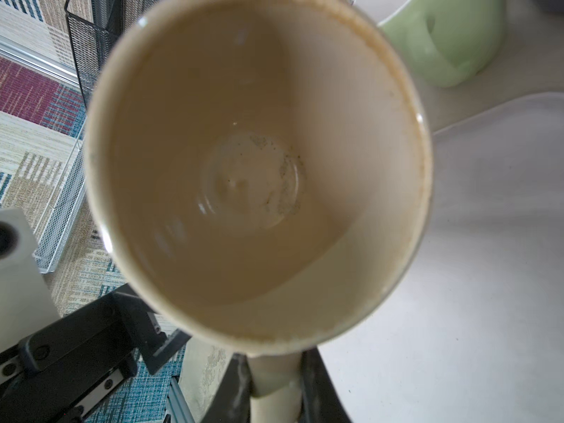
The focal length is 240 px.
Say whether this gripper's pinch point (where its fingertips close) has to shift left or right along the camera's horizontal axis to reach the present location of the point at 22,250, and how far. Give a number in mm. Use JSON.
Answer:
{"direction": "left", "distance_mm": 160}

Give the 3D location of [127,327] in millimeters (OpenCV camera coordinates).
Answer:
(-128, 89, 191)

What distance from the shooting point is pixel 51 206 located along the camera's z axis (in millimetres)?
612

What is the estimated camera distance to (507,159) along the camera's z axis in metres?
0.176

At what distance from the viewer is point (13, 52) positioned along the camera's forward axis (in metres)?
0.596

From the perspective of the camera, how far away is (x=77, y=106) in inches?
26.67

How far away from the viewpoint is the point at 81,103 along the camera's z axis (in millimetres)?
684

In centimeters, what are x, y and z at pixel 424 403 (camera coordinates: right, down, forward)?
(10.6, 13.3, 18.1)

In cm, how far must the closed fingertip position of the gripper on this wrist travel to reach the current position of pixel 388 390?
16.7

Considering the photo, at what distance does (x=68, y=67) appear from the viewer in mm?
649

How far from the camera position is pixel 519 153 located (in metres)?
0.172

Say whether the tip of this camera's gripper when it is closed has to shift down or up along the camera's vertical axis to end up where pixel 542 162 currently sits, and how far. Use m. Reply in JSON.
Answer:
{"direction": "up", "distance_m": 0.080}

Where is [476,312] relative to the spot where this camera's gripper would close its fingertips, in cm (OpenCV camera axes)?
(13.7, 1.5, 7.5)

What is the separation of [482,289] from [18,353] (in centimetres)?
30.3

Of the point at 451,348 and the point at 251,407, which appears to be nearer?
the point at 251,407

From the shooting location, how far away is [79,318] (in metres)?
0.164

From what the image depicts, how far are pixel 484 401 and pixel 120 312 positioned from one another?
10.43 inches

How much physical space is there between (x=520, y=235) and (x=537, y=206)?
0.019 meters

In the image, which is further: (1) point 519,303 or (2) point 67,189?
(2) point 67,189

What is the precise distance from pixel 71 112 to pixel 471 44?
0.911 m

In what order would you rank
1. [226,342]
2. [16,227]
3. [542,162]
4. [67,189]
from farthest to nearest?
[67,189]
[542,162]
[16,227]
[226,342]

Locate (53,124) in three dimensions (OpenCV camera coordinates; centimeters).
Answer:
(-64.1, -22.7, 63.9)

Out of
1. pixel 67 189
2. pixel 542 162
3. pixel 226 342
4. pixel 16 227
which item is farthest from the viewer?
pixel 67 189

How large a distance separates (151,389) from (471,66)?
3.082 feet

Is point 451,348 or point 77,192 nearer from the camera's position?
point 451,348

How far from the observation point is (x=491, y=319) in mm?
163
